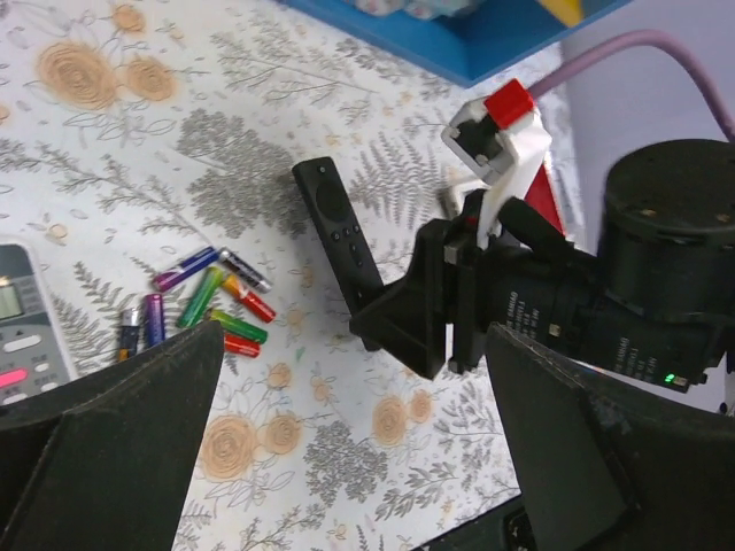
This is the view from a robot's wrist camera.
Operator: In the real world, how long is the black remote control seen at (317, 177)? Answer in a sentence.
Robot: The longest measurement of the black remote control seen at (317, 177) is around 10.6cm.
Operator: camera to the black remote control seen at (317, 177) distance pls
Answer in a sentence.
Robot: Seen from the camera, the black remote control seen at (317, 177) lies at a depth of 32.5cm.
